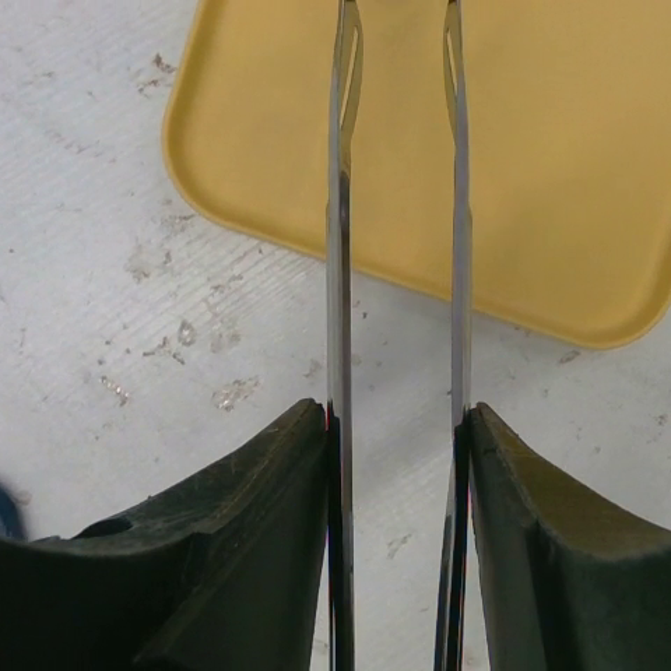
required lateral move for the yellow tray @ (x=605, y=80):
right
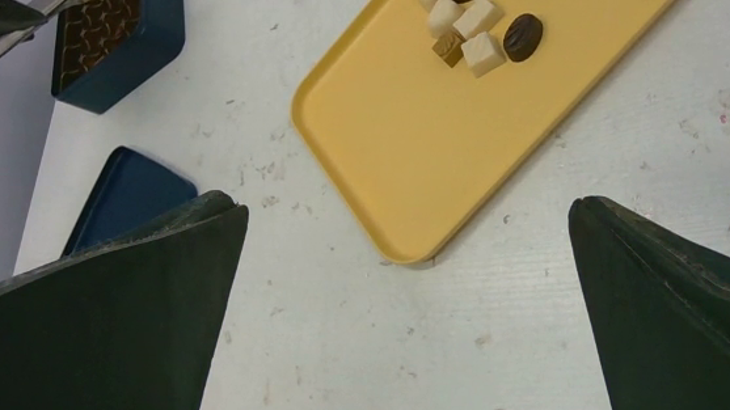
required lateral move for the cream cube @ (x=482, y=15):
right
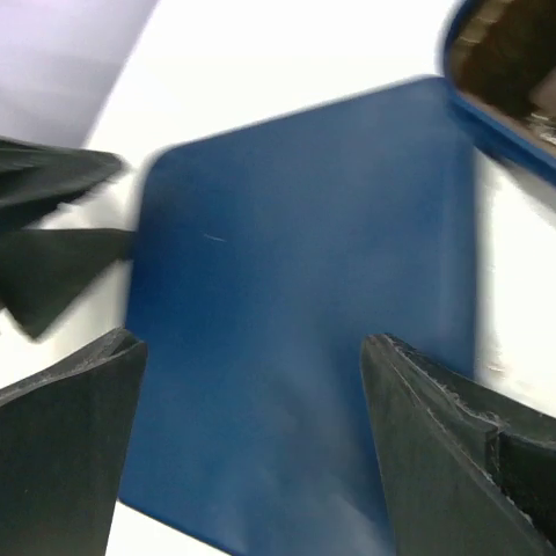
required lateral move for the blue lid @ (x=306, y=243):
right
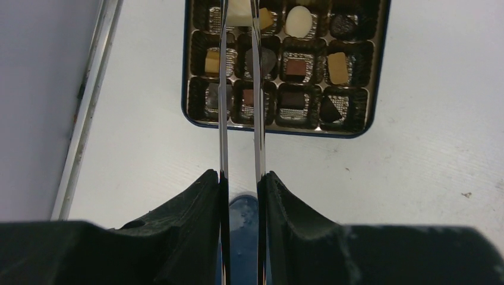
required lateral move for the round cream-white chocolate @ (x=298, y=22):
right
